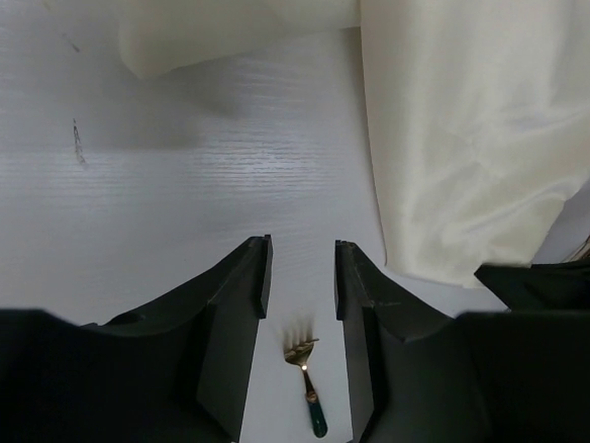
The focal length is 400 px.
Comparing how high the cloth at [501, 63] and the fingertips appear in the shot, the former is higher.
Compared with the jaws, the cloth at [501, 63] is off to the right.
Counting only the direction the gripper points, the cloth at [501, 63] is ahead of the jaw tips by 11cm.
